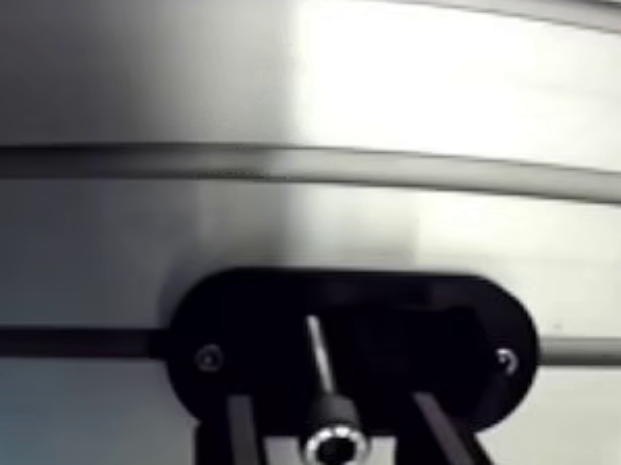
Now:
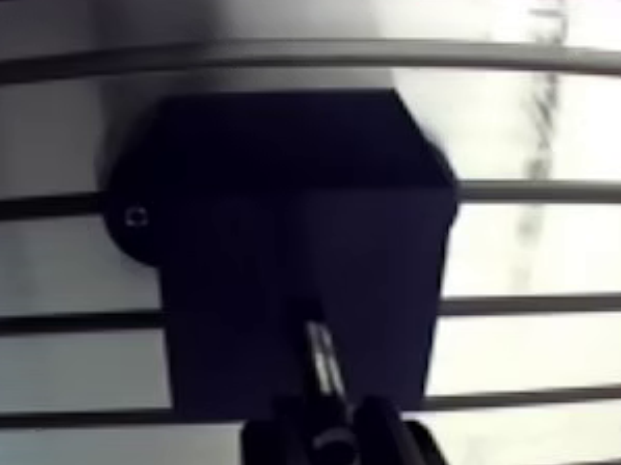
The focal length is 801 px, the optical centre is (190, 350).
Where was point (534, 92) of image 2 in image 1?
out of view
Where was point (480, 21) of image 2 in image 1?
out of view
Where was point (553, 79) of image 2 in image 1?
out of view
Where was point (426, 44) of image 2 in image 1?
out of view
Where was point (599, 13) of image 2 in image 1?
out of view
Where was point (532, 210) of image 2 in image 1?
out of view
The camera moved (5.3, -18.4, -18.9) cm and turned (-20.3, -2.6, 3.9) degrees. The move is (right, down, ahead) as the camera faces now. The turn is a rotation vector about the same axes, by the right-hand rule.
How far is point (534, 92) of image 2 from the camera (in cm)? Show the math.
Match in image 1: out of view, so can't triangulate
Depth ≈ 23.6 cm
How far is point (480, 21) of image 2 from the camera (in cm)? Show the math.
Match in image 1: out of view, so can't triangulate
Depth ≈ 22.2 cm
